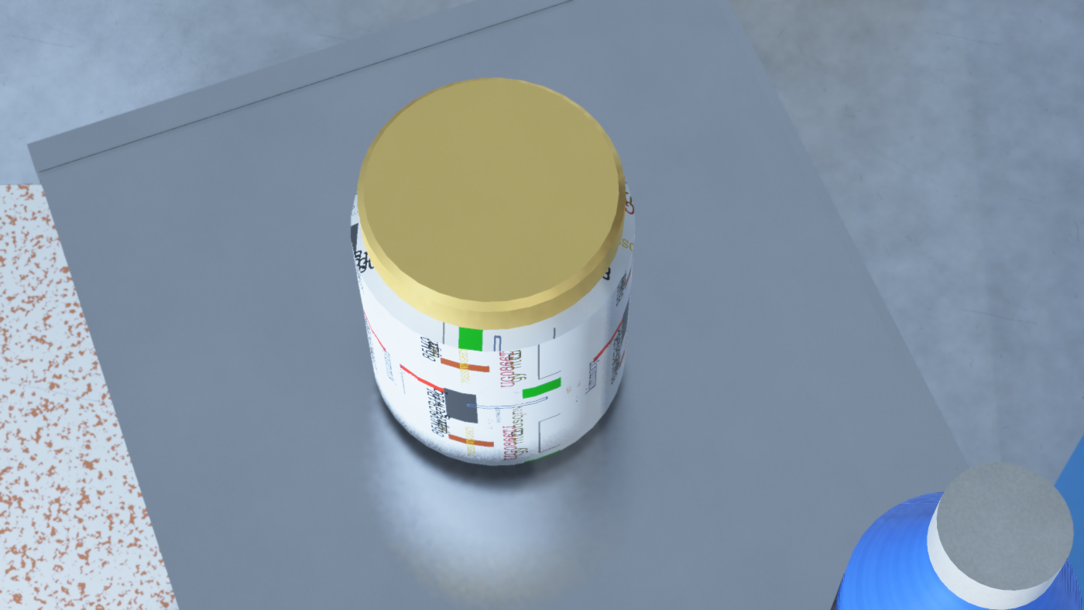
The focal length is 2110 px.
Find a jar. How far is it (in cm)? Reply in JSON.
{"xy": [495, 269], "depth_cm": 56.7}
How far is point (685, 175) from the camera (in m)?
0.704
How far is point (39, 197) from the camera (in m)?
1.494
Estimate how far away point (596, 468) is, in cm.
65.7
